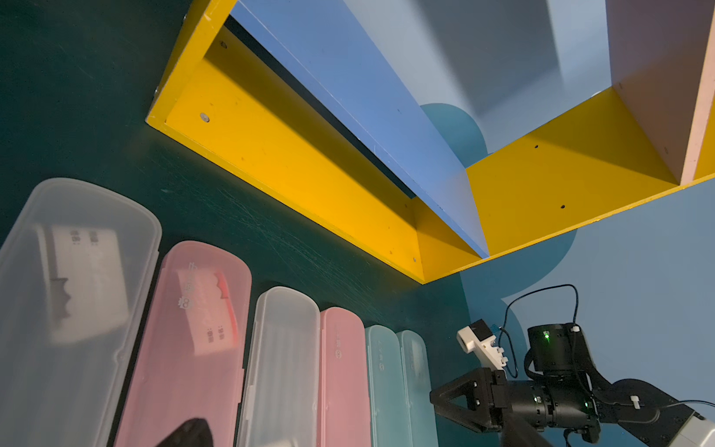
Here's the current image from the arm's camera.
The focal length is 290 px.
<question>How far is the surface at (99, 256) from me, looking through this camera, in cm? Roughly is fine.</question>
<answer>20 cm</answer>
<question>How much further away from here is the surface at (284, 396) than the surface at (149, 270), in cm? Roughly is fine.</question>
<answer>4 cm</answer>
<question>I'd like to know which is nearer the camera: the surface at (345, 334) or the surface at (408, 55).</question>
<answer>The surface at (345, 334)</answer>
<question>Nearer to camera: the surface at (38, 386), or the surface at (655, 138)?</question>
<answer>The surface at (38, 386)</answer>
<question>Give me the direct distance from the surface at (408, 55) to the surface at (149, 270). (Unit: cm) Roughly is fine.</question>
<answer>51 cm</answer>
